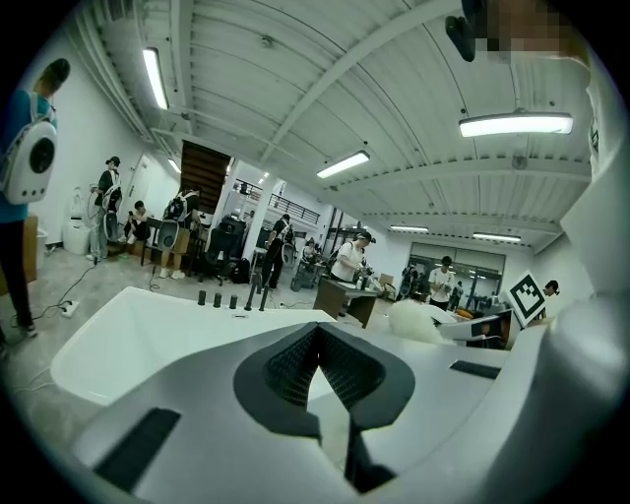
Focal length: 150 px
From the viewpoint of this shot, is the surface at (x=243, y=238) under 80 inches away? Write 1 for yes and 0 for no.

0

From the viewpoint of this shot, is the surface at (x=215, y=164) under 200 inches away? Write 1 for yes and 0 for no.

1

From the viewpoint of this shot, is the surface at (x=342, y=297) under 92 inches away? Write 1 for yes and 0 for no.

1

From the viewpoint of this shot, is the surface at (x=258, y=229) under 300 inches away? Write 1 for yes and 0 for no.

1

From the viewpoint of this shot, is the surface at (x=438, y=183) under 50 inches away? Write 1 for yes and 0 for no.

0

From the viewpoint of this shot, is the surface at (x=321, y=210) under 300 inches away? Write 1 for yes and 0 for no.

1

